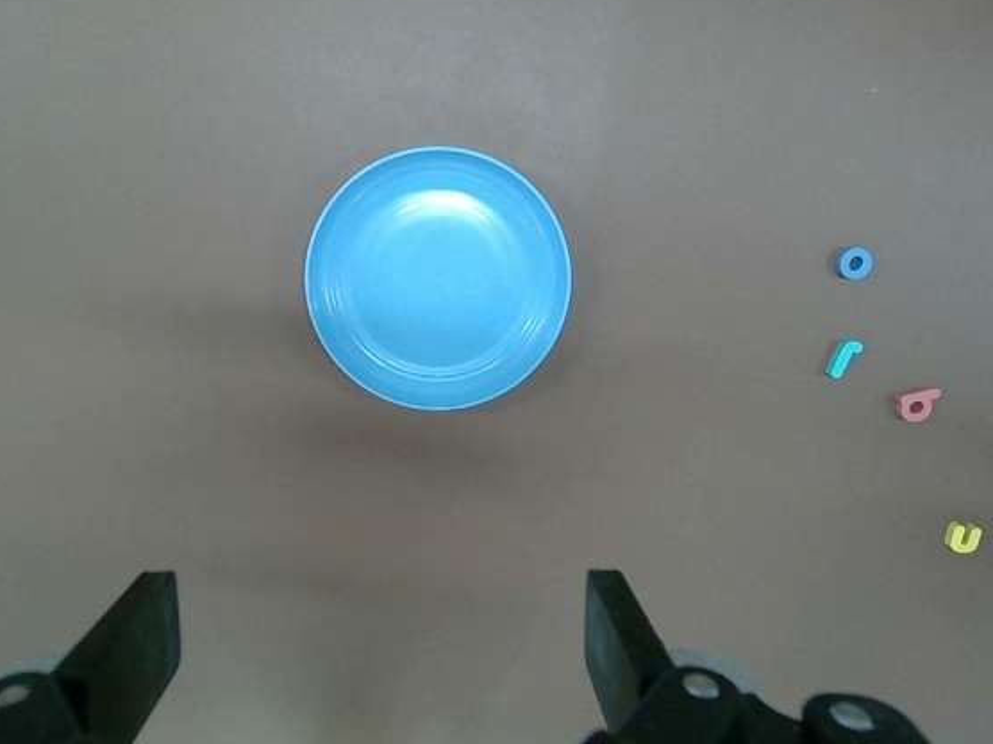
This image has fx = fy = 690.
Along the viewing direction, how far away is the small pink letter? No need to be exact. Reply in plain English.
About 22 in.
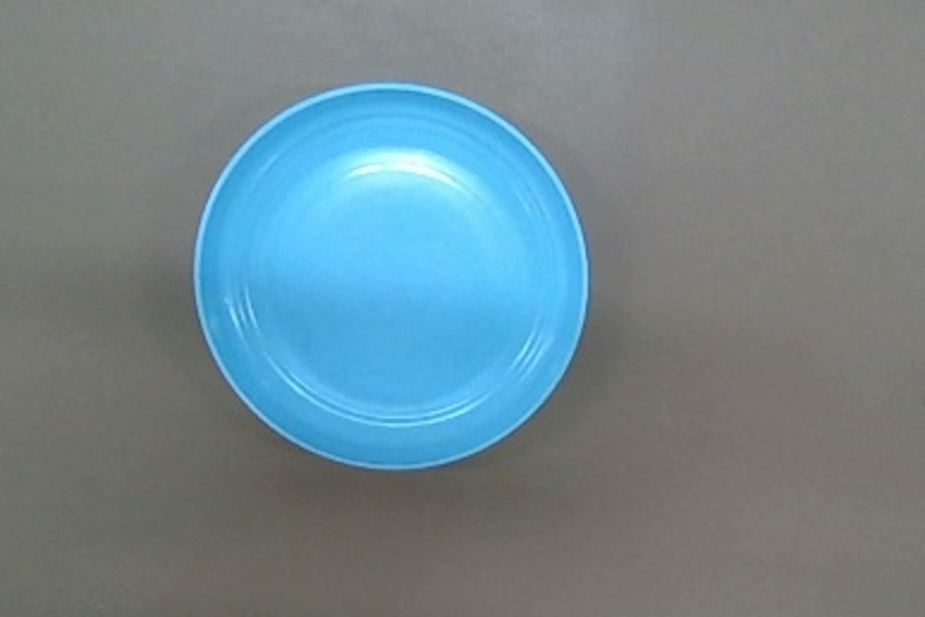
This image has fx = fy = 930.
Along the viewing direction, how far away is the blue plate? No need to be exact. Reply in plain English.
About 19 in.
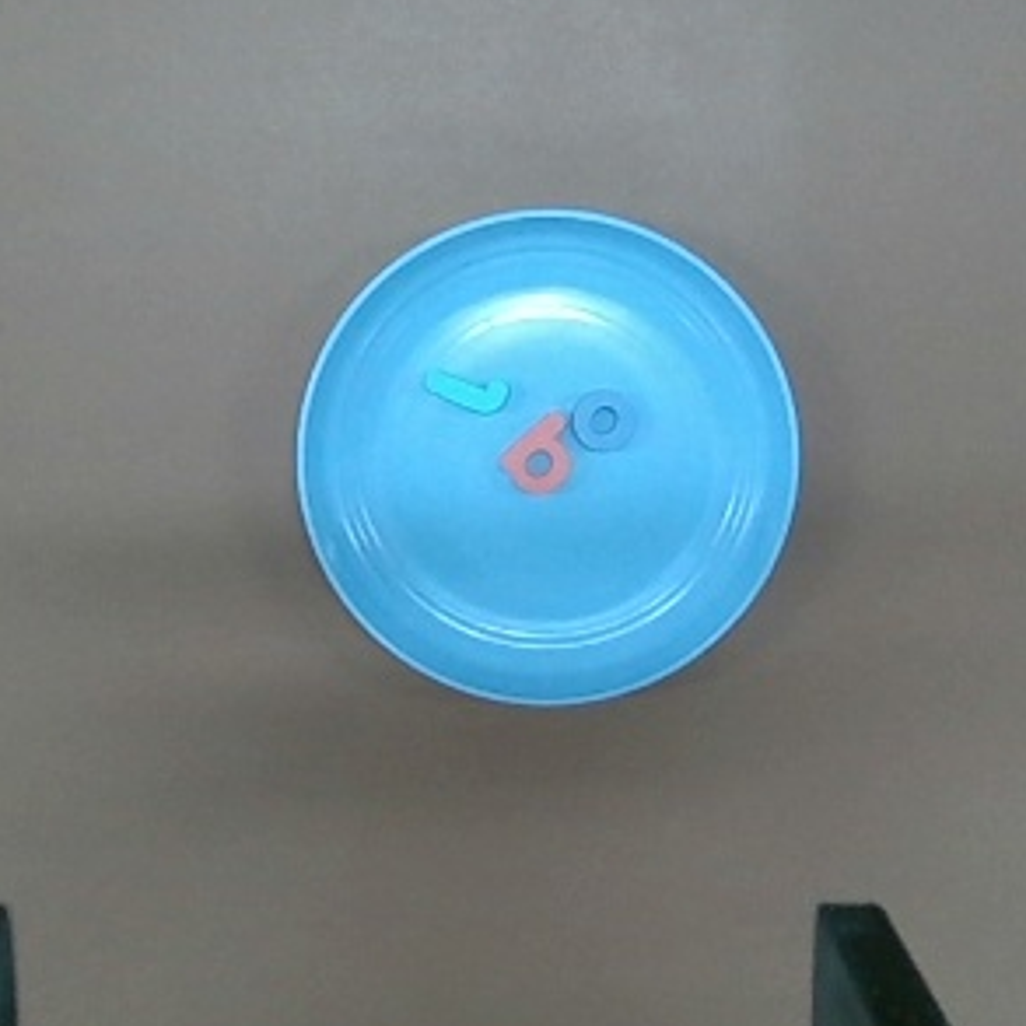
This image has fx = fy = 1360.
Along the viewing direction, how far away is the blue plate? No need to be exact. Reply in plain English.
About 22 in.
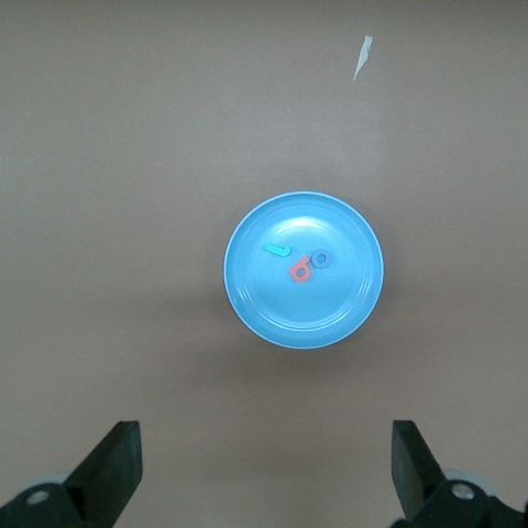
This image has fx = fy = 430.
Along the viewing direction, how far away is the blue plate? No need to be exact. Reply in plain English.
About 21 in.
